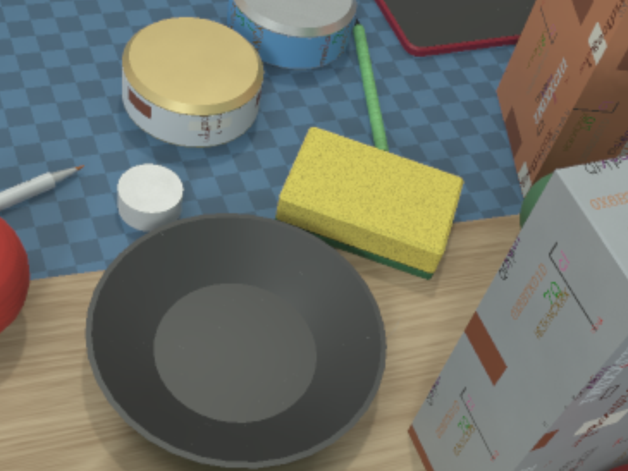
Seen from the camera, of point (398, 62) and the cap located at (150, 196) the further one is point (398, 62).
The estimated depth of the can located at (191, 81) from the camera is 54.6 centimetres.
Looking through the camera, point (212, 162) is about 55.6 centimetres away.
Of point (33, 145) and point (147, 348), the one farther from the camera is point (33, 145).
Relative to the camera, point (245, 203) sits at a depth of 54.0 centimetres.
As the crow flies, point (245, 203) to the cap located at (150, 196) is 5.9 centimetres.
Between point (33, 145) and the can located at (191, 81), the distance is 10.0 centimetres.
